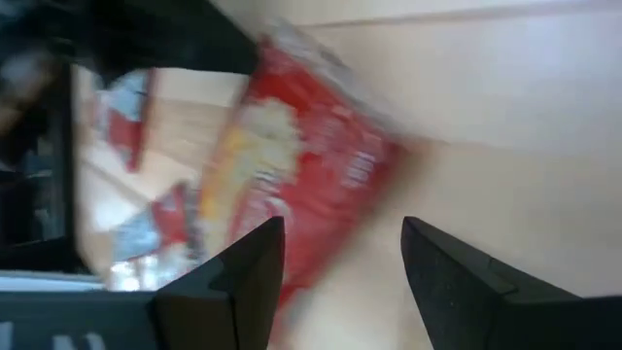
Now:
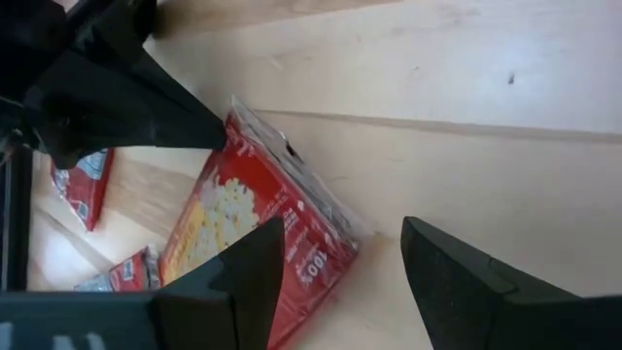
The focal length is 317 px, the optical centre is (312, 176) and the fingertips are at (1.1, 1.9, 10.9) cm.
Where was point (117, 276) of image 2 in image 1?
[157, 214]
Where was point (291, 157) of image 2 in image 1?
[332, 68]
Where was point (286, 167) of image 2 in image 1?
[325, 79]
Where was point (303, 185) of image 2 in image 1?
[344, 92]
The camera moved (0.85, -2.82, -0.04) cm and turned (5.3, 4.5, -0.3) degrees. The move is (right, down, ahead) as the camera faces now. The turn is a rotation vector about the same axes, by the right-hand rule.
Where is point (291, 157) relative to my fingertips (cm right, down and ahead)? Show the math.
In image 1: (332, 68)
Lens distortion: small
With the camera's turn undone = (332, 68) rotated by (-5.3, -4.5, 0.3) degrees = (307, 100)
Shift in y = 100 − 157 = -57 px
Pixels from centre = 100 − 176 = -76 px
Depth = (focal length × move down − pixels from centre × move ahead) / shift = (317 × (-2.82) − (-76) × (-0.04)) / (-57) = (-893.94 − 3.04) / (-57) = -896.98 / (-57) = 15.7 cm
Right of the camera = (x − centre x) × depth / focal length = (291 − 312) × 15.7 / 317 = -1.0 cm
Down from the camera = (y − centre y) × depth / focal length = (157 − 176) × 15.7 / 317 = -0.9 cm
Offset = (right, down, depth) − fingertips = (-1.0, -0.9, 15.7) − (1.1, 1.9, 10.9) = (-2.1, -2.8, 4.8) cm
Between the fingers? no
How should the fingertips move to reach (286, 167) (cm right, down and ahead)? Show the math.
In image 1: (325, 79)
Lens distortion: small
With the camera's turn undone = (325, 79) rotated by (-5.3, -4.5, 0.3) degrees = (300, 110)
Shift in y = 110 − 167 = -57 px
Pixels from centre = 110 − 176 = -66 px
Depth = (focal length × move down − pixels from centre × move ahead) / shift = (317 × (-2.82) − (-66) × (-0.04)) / (-57) = (-893.94 − 2.64) / (-57) = -896.58 / (-57) = 15.7 cm
Right of the camera = (x − centre x) × depth / focal length = (286 − 312) × 15.7 / 317 = -1.3 cm
Down from the camera = (y − centre y) × depth / focal length = (167 − 176) × 15.7 / 317 = -0.4 cm
Offset = (right, down, depth) − fingertips = (-1.3, -0.4, 15.7) − (1.1, 1.9, 10.9) = (-2.4, -2.3, 4.8) cm
Between the fingers? no
